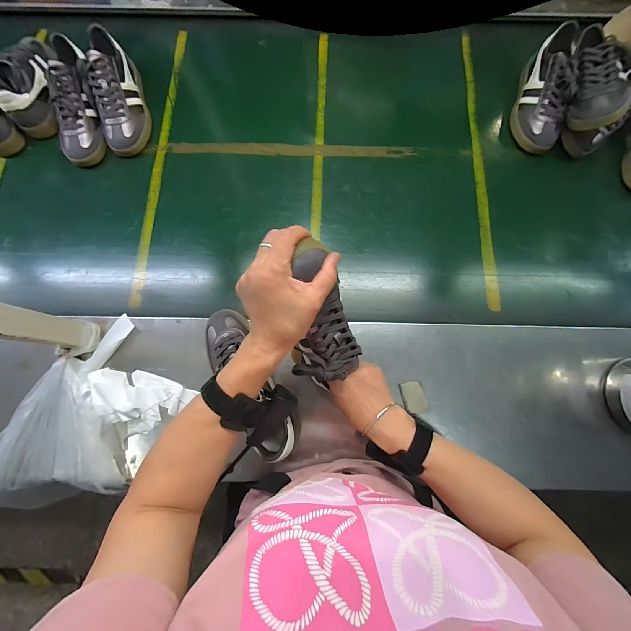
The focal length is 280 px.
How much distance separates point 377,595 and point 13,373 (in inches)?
25.59

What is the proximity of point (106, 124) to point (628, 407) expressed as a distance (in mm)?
1112

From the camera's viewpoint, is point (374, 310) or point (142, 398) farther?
point (374, 310)

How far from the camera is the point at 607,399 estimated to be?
1.636ft

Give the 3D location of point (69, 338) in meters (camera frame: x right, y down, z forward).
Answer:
(-0.393, 0.037, 0.449)

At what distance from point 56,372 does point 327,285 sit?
498mm

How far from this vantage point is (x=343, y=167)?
61.2 cm

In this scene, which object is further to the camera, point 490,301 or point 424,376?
point 490,301

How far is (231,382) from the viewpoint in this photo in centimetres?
27.5

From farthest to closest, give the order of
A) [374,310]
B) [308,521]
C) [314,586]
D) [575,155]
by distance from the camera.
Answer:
[575,155], [374,310], [308,521], [314,586]

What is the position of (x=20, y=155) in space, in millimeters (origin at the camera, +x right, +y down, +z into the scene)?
(-656, -357, 626)

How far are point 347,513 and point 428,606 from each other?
0.266ft

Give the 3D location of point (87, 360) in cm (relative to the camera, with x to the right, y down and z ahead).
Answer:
(-38.8, 7.6, 47.8)

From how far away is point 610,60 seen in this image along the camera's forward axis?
1.754 ft

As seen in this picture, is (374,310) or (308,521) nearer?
(308,521)

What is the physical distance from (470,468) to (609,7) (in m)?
1.116

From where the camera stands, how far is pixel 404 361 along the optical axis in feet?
1.642

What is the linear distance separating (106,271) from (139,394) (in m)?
0.271

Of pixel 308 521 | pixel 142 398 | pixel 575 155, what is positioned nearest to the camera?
pixel 308 521

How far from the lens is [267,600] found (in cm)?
17.8

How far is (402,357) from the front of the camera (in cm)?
50.2

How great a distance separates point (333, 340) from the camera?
33.4cm

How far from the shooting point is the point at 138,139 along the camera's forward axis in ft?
2.025
